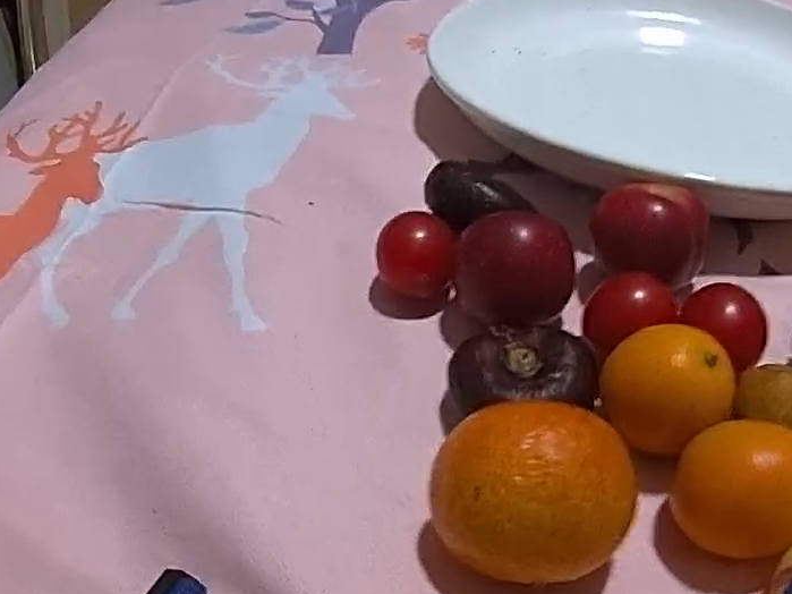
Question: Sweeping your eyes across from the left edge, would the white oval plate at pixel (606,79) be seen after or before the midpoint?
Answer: after

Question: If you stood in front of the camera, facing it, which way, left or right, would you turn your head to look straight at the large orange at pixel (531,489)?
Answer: left

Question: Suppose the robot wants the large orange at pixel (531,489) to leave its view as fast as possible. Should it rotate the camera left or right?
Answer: left

